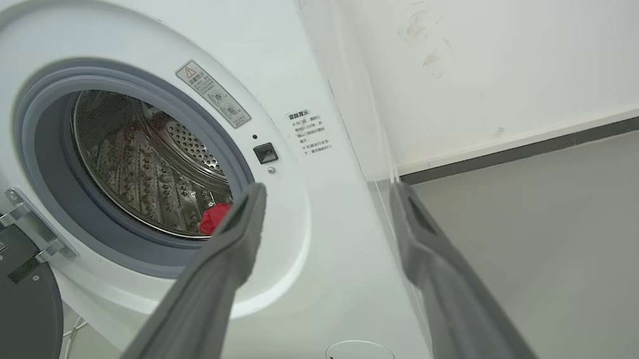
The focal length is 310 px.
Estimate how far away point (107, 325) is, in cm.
58.4
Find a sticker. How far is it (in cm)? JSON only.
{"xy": [193, 75], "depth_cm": 32.1}
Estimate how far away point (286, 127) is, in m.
0.315
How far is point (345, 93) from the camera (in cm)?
35.8
